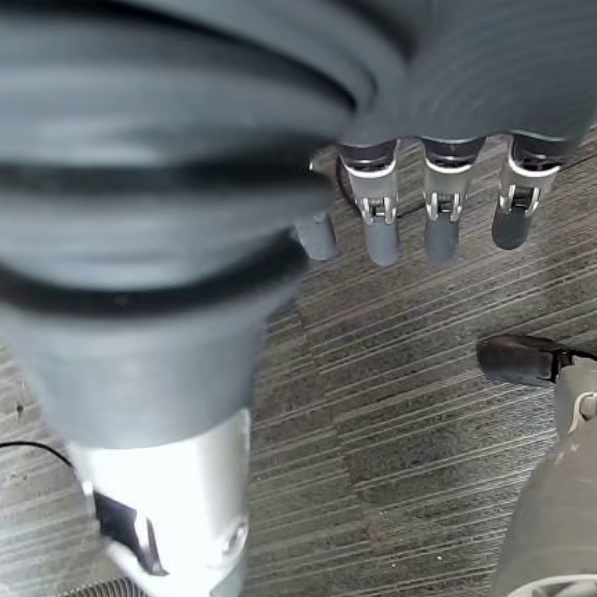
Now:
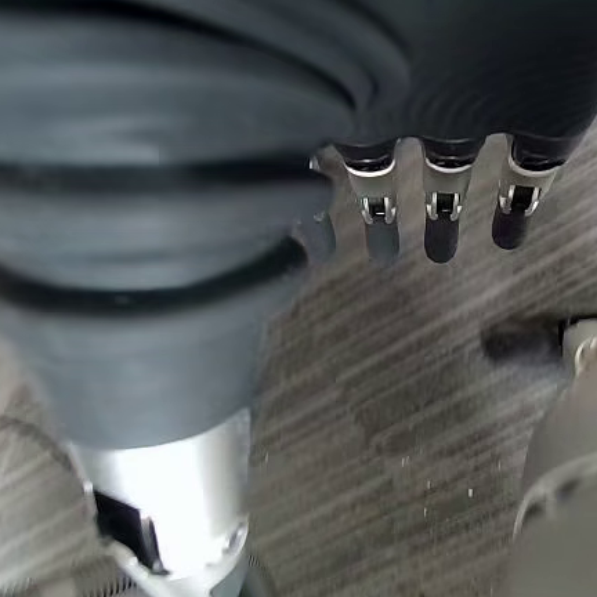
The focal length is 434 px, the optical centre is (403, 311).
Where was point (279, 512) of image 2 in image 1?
[261, 531]
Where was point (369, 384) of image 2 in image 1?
[362, 433]
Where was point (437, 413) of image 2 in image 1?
[421, 476]
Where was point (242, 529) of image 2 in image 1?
on the gripper
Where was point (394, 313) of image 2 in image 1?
[396, 370]
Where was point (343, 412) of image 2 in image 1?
[333, 454]
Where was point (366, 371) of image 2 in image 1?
[361, 420]
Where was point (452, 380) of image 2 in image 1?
[441, 447]
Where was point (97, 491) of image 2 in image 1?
on the gripper
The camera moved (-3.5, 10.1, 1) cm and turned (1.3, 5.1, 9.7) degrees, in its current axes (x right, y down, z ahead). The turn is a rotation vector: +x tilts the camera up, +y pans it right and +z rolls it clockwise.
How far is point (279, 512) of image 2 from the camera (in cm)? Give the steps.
Match in image 1: (261, 531)
Lens distortion: small
With the camera's turn undone = (261, 531) rotated by (-1.3, -5.1, -9.7) degrees = (257, 576)
Parallax in y = 576 - 512 = 64 px
Pixels from centre = 576 - 311 = 265 px
Depth = (focal length * move down - pixels from centre * move ahead) / parallax = (434 * 10.1 - 265 * 1) / 64 = (4383.4 - 265) / 64 = 4118.4 / 64 = 64.3 cm
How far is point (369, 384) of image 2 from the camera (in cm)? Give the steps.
Match in image 1: (362, 433)
Lens distortion: small
With the camera's turn undone = (362, 433) rotated by (-1.3, -5.1, -9.7) degrees = (345, 454)
Parallax in y = 454 - 384 = 70 px
Pixels from centre = 454 - 311 = 143 px
Depth = (focal length * move down - pixels from centre * move ahead) / parallax = (434 * 10.1 - 143 * 1) / 70 = (4383.4 - 143) / 70 = 4240.4 / 70 = 60.6 cm
